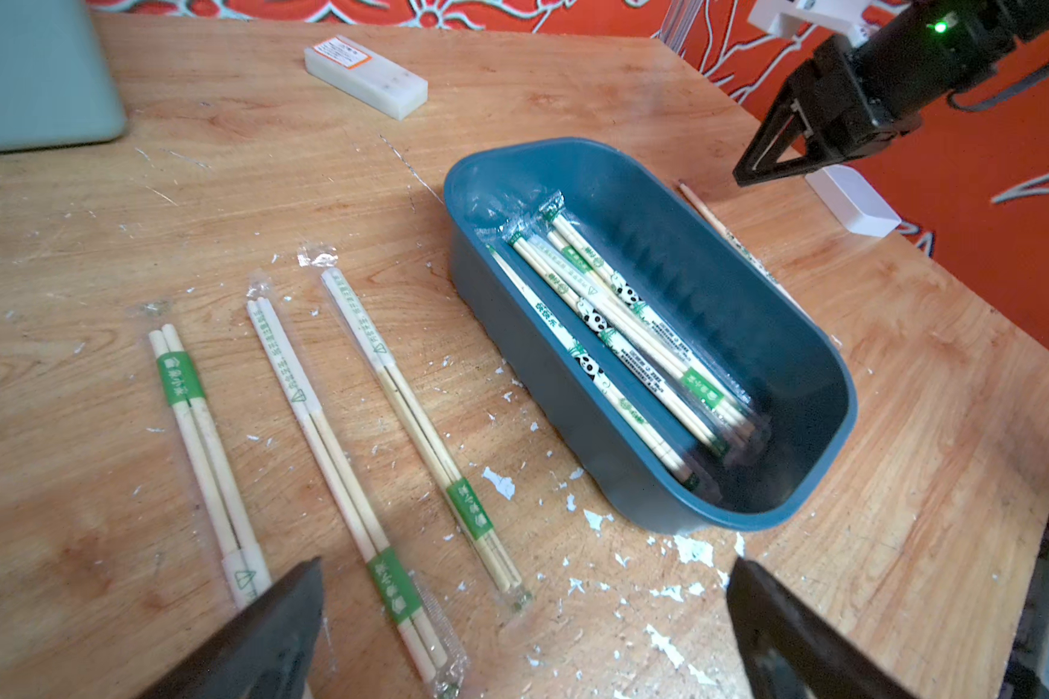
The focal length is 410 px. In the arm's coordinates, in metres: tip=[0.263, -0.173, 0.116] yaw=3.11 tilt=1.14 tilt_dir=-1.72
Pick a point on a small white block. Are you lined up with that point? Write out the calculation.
Small white block: pixel (340, 61)
Where the gripper would land if lowered vertically: (461, 626)
Error right in the picture ≈ -0.145 m
Error up in the picture ≈ 0.390 m
Picture right, in the arm's axes = (cos(yaw), sin(yaw)) = (cos(3.11), sin(3.11)) = (-1.000, 0.032)
Picture up, in the arm's axes = (-sin(yaw), cos(yaw)) = (-0.032, -1.000)
Move = error right × picture right + error up × picture up = -0.145 × (-1.000, 0.032) + 0.390 × (-0.032, -1.000) = (0.133, -0.395) m
New position = tip + move = (0.263, -0.173) + (0.133, -0.395) = (0.396, -0.568) m
Length of the move = √(0.133² + (-0.395)²) = 0.417 m
Lined up (within 0.02 m)? 0.417 ≥ 0.02, so no
